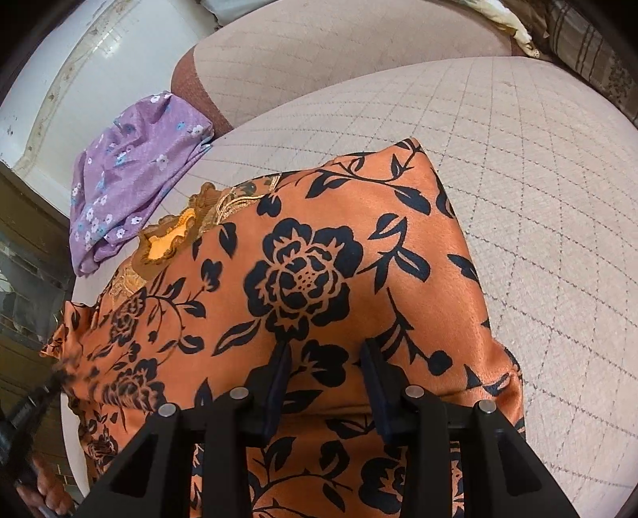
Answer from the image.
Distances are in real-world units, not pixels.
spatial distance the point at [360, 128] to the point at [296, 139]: 7.7 cm
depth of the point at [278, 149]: 26.6 cm
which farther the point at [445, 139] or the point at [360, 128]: the point at [360, 128]
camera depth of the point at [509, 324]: 9.9 cm
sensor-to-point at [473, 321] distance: 9.1 cm
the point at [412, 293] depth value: 11.4 cm
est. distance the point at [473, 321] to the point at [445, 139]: 16.4 cm
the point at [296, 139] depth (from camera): 26.2 cm
